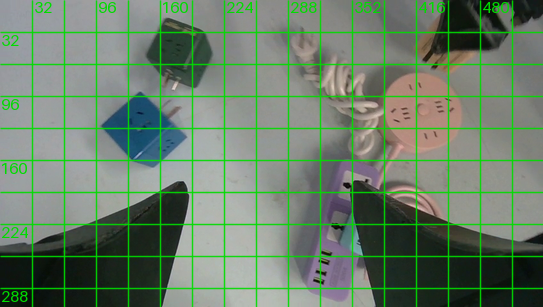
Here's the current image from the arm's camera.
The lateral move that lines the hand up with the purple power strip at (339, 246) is 0.08m to the right.
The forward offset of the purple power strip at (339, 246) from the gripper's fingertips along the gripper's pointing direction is 0.04m.
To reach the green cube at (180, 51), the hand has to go left.
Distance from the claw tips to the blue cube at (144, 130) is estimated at 0.21m.
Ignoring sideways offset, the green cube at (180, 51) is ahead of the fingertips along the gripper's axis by 0.22m.
